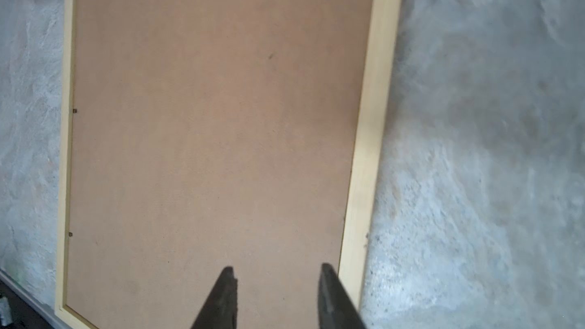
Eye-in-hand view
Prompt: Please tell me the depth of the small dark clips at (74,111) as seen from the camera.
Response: 31.7 cm

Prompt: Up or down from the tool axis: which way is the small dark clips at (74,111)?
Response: Down

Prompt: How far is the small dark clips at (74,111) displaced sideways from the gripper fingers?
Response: Left: 23.2 cm

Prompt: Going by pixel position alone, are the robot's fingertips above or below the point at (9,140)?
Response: Below

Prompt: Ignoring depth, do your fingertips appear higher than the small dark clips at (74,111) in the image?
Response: No

